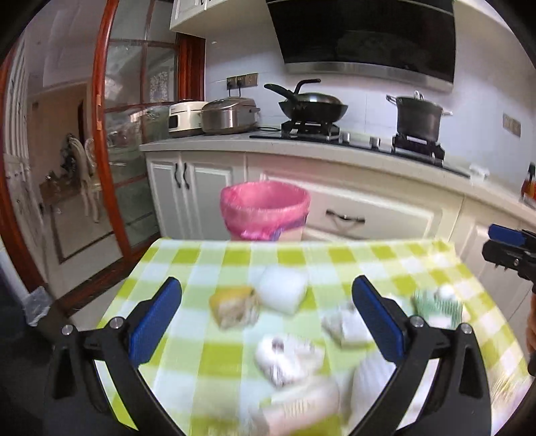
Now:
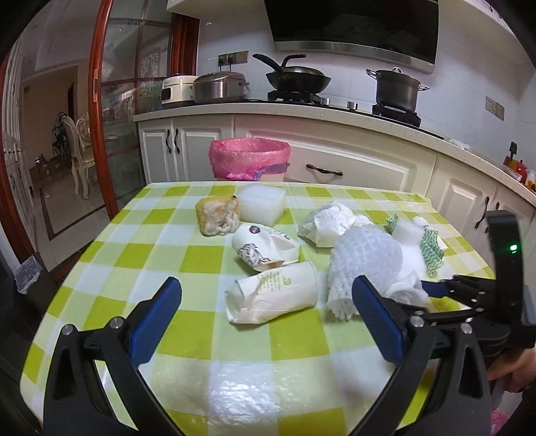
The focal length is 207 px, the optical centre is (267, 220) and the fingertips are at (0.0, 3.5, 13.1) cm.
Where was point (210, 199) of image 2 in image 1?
[226, 293]
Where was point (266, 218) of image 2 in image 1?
[287, 307]
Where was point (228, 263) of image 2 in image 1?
[249, 365]
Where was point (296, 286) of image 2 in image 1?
[319, 408]
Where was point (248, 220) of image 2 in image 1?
[267, 307]
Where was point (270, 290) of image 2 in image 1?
[294, 417]
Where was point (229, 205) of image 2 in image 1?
[247, 302]
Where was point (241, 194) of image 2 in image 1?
[259, 282]
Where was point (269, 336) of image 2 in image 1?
out of view
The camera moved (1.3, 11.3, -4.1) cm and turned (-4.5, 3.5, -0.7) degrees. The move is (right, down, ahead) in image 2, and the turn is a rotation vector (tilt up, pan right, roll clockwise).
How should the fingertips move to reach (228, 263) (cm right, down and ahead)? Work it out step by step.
In image 1: (249, 365)
Lens distortion: too large to triangulate
Depth: about 27.0 cm
Right of the camera = (x - centre x) * depth / focal length = (228 - 267) * 27.0 / 207 = -5.1 cm
Down from the camera = (y - centre y) * depth / focal length = (263 - 220) * 27.0 / 207 = 5.6 cm
From the fingertips = (right, down, depth) - fingertips = (-5.1, 5.6, 27.0) - (0.0, 3.5, 13.1) = (-5.1, 2.1, 13.9) cm
Between the fingers? no
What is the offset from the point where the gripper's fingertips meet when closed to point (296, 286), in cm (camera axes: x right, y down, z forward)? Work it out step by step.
In image 1: (319, 408)
Lens distortion: too large to triangulate
Depth: about 20.0 cm
Right of the camera: about 2.9 cm
Down from the camera: about 6.6 cm
From the fingertips = (right, down, depth) - fingertips = (2.9, 6.6, 20.0) - (0.0, 3.5, 13.1) = (2.9, 3.1, 6.9) cm
Between the fingers? no
